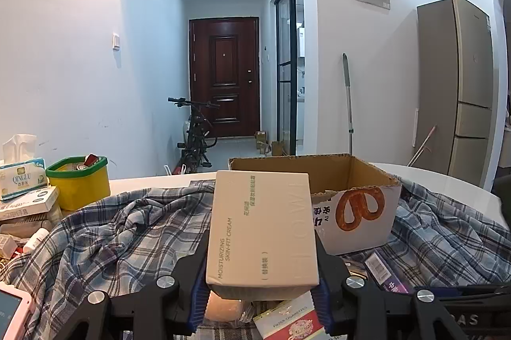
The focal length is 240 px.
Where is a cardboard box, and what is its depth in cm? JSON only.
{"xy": [261, 247], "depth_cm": 8.7}
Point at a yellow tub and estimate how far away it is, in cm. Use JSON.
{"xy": [83, 186], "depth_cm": 36.9}
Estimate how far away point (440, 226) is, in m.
0.313
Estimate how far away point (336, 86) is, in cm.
155.2
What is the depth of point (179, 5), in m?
2.596
